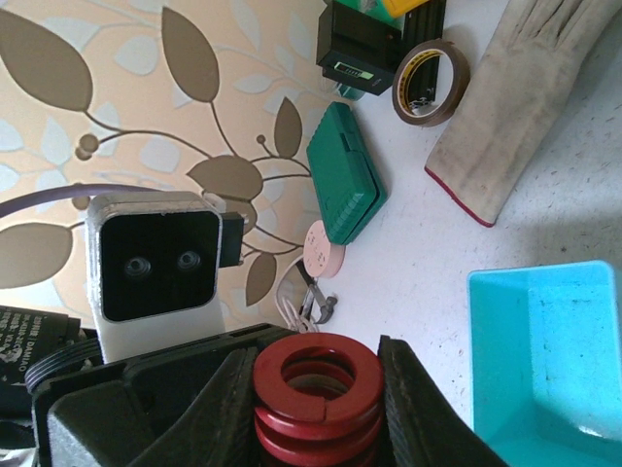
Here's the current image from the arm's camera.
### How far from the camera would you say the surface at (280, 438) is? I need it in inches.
About 2.9 in.

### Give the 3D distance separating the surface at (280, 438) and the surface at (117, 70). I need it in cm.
About 65.2 cm.

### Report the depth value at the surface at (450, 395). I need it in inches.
About 15.8 in.

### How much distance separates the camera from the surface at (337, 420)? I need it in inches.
About 2.7 in.

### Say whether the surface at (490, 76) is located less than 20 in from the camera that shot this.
Yes.

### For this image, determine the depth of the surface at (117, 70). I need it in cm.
About 58.0 cm.

